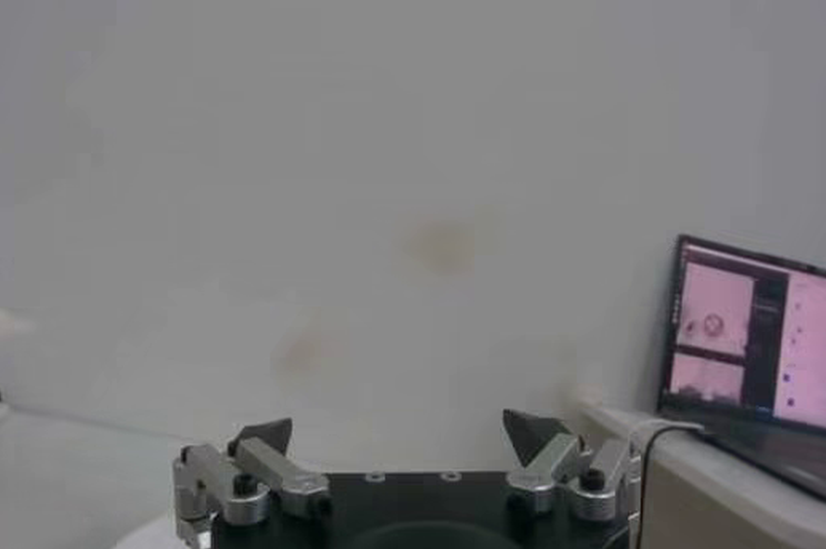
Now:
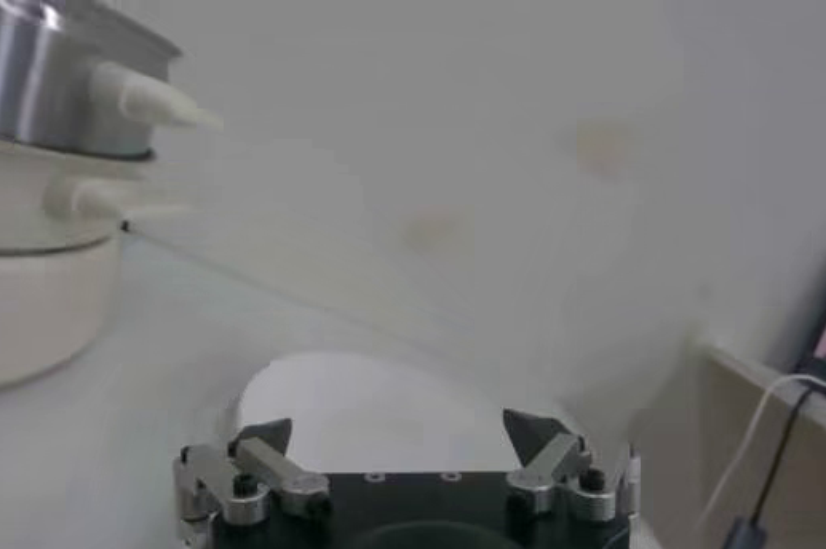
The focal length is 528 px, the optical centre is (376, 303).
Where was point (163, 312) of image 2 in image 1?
[27, 493]
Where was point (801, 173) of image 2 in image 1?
[615, 236]
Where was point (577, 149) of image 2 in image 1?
[418, 251]
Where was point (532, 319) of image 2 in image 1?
[416, 411]
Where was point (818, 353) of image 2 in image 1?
[673, 389]
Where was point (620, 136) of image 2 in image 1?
[453, 233]
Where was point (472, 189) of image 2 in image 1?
[331, 303]
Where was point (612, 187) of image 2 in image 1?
[458, 278]
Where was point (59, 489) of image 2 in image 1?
out of view
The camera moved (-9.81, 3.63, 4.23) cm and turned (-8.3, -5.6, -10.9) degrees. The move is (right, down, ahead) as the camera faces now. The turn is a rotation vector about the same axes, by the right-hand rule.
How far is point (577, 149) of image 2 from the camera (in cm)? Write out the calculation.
Same point in image 1: (418, 251)
Lens distortion: small
Corrected for the turn = (418, 251) rotated by (8.3, 5.6, 10.9) degrees = (489, 186)
Shift in x = 489 − 577 = -88 px
Pixels from centre = 489 − 376 = 113 px
Depth = (focal length × move right − pixels from centre × move ahead) / shift = (528 × (-9.81) − 113 × 4.23) / (-88) = (-5179.68 − 477.99) / (-88) = -5657.67 / (-88) = 64.3 cm
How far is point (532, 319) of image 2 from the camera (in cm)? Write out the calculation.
Same point in image 1: (416, 411)
Lens distortion: small
Corrected for the turn = (416, 411) rotated by (8.3, 5.6, 10.9) degrees = (453, 345)
Shift in x = 453 − 532 = -79 px
Pixels from centre = 453 − 376 = 77 px
Depth = (focal length × move right − pixels from centre × move ahead) / shift = (528 × (-9.81) − 77 × 4.23) / (-79) = (-5179.68 − 325.71) / (-79) = -5505.39 / (-79) = 69.7 cm
